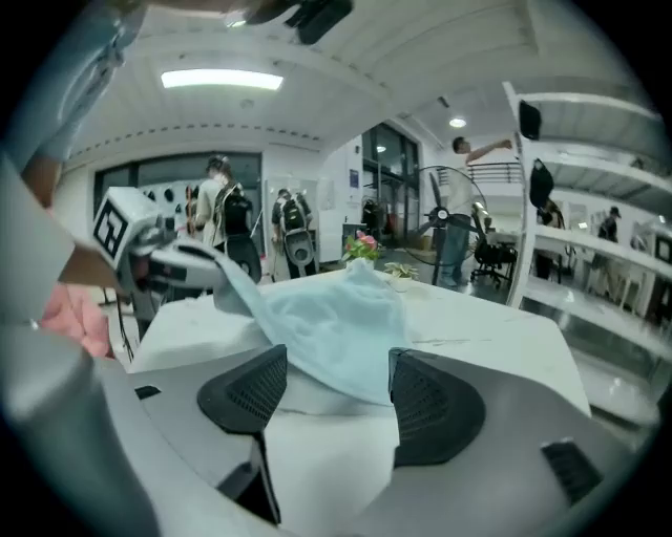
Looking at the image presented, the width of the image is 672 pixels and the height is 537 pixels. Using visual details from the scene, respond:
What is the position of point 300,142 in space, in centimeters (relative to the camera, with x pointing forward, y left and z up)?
(259.6, 71.6, 259.1)

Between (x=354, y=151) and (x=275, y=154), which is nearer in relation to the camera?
(x=275, y=154)

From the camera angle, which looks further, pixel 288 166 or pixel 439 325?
pixel 288 166

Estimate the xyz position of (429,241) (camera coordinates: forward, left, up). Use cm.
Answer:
(526.7, -340.3, 111.3)

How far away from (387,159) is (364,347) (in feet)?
19.333

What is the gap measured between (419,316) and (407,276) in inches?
4.97

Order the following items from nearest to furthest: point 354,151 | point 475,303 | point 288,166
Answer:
point 475,303 < point 288,166 < point 354,151

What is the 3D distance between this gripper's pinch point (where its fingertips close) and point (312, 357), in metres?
0.102

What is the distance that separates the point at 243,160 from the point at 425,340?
3.808m

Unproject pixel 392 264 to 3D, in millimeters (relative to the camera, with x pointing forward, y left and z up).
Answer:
(425, -153, 20)

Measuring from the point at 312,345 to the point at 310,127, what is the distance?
3.457m

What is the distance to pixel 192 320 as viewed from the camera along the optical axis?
9.84 inches

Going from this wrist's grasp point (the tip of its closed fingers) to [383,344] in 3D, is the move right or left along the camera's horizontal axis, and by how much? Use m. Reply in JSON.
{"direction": "right", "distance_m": 0.077}

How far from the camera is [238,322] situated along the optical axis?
26.4 cm

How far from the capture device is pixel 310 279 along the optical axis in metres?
0.519

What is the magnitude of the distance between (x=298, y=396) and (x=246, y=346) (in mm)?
118

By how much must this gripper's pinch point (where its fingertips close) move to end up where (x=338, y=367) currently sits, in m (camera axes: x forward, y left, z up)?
(0.073, -0.009, -0.066)

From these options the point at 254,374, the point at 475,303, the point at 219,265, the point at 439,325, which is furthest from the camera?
the point at 475,303

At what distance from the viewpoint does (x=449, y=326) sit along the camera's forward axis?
0.825ft

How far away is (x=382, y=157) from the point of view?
4289mm

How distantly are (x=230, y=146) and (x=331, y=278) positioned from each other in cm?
341.7

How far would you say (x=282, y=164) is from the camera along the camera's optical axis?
2.616 meters

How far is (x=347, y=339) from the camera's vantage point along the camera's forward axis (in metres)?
0.224

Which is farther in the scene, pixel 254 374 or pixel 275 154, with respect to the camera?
pixel 275 154

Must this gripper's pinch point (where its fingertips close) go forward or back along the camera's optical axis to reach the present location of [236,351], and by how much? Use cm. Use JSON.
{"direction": "forward", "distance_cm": 8.6}

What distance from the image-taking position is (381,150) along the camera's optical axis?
4219 mm

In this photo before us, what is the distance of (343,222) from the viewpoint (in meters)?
3.497
